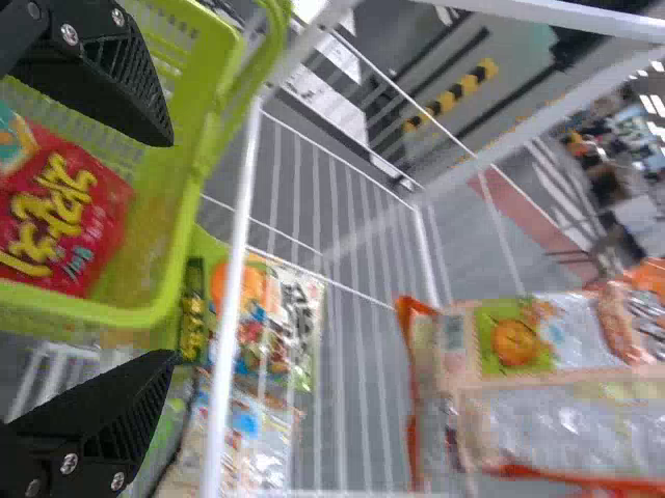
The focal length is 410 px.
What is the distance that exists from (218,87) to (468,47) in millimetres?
2928

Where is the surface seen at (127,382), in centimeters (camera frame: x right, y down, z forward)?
(-6.7, 4.3, 12.9)

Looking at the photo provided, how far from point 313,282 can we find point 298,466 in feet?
0.783

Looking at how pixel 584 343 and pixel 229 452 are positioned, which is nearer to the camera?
pixel 584 343

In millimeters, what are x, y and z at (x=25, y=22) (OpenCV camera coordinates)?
(-70, -50, 91)

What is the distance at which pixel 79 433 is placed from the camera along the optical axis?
10.2 cm

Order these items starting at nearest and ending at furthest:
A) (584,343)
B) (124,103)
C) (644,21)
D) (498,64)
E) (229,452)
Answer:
(124,103) < (584,343) < (644,21) < (229,452) < (498,64)

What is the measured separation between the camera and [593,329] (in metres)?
0.283

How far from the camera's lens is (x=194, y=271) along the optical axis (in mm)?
455

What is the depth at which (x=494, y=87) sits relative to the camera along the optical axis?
9.331ft

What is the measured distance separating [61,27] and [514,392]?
30.8 centimetres

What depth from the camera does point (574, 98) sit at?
0.423 meters

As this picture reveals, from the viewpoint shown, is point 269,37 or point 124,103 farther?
point 269,37

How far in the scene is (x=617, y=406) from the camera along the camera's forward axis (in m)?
0.256

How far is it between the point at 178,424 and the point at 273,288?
18.5cm

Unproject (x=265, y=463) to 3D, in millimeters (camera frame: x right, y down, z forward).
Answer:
(-82, 249, 465)

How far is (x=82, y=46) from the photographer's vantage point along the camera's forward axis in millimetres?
108

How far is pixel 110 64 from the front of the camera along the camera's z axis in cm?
12.0

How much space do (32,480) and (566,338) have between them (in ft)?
0.993

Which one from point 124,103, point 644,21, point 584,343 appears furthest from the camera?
point 644,21

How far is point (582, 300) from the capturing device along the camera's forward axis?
301mm

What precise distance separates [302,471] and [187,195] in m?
0.389
